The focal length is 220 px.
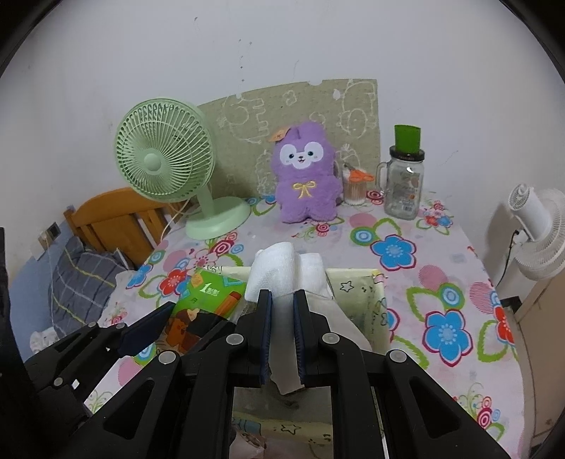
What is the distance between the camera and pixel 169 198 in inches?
15.38

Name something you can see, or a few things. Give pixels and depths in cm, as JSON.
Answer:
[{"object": "folded white cloth", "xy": [278, 272], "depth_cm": 11.8}, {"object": "tissue pack", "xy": [208, 296], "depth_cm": 13.4}]

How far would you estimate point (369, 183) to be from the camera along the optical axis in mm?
457

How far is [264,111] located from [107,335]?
51.1cm

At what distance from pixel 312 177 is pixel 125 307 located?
0.455 metres

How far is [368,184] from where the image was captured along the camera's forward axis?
1.500 feet

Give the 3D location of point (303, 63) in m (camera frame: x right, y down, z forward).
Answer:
(0.050, -0.391, 0.355)

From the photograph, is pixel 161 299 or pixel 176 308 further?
pixel 161 299

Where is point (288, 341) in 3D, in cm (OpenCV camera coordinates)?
(0.4, 5.3, 10.8)

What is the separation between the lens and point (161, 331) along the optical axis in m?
0.124

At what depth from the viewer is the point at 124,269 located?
770 mm

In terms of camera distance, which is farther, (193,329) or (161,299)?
(161,299)

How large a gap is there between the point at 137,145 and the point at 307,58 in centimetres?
39.0

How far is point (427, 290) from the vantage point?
260 millimetres

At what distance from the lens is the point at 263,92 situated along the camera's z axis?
415 mm

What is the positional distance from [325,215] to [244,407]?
0.361 m

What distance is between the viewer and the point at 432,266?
11.40 inches

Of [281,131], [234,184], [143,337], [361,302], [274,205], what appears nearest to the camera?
[143,337]
